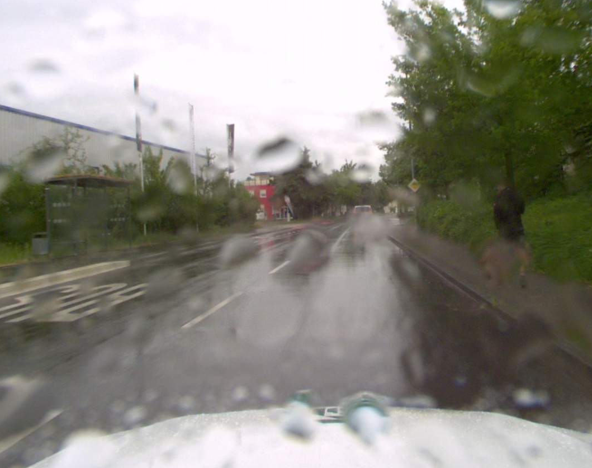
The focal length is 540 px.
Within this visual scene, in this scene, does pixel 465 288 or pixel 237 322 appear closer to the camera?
pixel 237 322

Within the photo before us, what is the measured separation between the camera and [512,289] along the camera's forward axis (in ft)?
28.5

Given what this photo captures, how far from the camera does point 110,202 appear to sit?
21294 mm

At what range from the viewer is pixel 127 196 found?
24.8 meters

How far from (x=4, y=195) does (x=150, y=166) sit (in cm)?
1094

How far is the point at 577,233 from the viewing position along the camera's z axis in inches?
392

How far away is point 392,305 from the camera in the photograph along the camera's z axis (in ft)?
27.3

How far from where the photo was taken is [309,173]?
222ft

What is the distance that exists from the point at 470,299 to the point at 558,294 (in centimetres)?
137

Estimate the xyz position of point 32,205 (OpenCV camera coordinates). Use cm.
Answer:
(-863, -98, 1860)

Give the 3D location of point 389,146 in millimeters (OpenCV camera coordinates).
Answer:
(5983, -5443, 33290)

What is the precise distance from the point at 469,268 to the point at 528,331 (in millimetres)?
5505

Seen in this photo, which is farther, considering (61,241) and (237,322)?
(61,241)

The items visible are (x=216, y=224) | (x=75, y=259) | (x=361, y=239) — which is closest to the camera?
(x=75, y=259)

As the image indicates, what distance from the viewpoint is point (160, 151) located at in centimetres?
3001

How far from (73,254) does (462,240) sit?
13.4 m

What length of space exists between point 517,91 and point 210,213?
22208 millimetres

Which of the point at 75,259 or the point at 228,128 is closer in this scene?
the point at 75,259

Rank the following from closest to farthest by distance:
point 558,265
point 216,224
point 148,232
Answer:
point 558,265 < point 148,232 < point 216,224

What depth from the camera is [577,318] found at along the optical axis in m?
6.27

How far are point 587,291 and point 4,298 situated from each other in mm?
10141

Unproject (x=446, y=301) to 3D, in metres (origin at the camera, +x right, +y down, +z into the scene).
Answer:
(2.46, 1.05, 8.63)

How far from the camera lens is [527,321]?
20.4 ft
